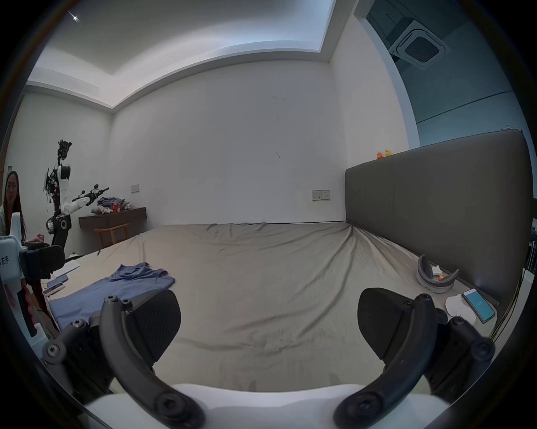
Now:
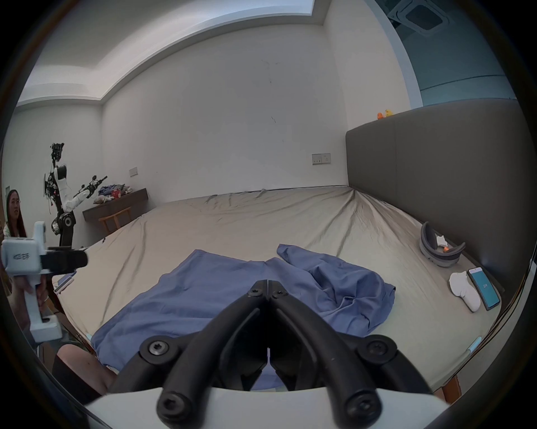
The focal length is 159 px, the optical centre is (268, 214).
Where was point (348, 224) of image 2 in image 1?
[349, 260]
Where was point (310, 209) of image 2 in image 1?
[311, 244]
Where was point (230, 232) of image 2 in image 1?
[233, 263]
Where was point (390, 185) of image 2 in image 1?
[387, 221]
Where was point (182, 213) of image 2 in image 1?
[182, 238]
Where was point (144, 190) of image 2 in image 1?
[144, 209]
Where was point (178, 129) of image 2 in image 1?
[185, 154]
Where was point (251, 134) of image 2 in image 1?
[256, 167]
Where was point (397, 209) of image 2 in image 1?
[393, 244]
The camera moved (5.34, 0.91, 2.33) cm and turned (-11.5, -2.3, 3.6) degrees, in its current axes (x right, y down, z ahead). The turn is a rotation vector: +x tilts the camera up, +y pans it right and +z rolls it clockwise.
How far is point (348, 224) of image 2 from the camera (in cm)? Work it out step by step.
In image 1: (349, 260)
Lens distortion: too large to triangulate
Depth ≈ 60.0 cm
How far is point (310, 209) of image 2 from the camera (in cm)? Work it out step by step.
In image 1: (311, 244)
Lens distortion: small
With the camera's turn undone = (311, 244) rotated by (11.5, 2.3, -3.6) degrees = (318, 209)
Disparity in x = 318 − 310 = 8 px, too small to triangulate
Depth ≈ 83.9 cm
